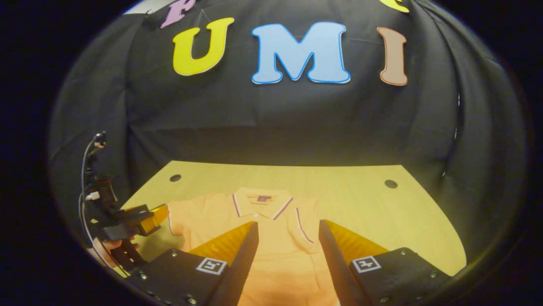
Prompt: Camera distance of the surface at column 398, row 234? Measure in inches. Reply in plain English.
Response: The estimated depth of the surface at column 398, row 234 from the camera is 10.2 inches.

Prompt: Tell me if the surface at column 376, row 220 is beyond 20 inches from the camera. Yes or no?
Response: no

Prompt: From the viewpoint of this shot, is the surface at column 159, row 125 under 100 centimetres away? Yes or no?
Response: yes

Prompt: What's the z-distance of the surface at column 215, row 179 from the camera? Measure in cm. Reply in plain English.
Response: In this image, the depth of the surface at column 215, row 179 is roughly 56.4 centimetres.

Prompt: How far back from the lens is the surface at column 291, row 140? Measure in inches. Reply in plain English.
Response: The surface at column 291, row 140 has a depth from the camera of 23.5 inches.

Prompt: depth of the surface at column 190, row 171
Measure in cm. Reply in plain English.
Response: The surface at column 190, row 171 has a depth from the camera of 61.4 centimetres.

